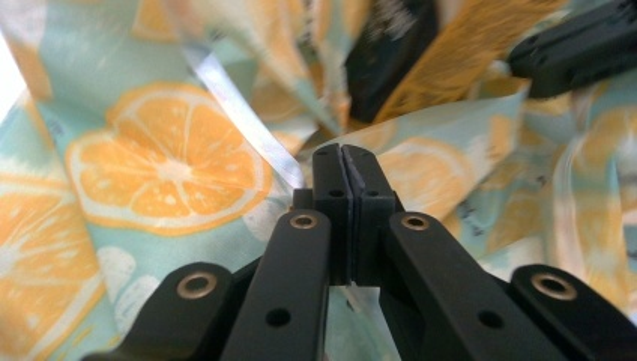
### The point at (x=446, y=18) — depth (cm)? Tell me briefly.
Looking through the camera, the point at (x=446, y=18) is about 9.4 cm away.

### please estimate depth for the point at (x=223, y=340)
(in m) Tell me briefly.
Along the camera's viewing axis, the point at (x=223, y=340) is 0.056 m out.

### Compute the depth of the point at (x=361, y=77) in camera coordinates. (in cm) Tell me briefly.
From where the picture was taken, the point at (x=361, y=77) is about 12.5 cm away.

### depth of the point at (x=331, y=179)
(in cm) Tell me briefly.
From where the picture was taken, the point at (x=331, y=179) is about 9.1 cm away.

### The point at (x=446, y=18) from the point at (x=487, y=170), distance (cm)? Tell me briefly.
Straight-line distance, the point at (x=446, y=18) to the point at (x=487, y=170): 4.9 cm.

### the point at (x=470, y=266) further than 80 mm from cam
no

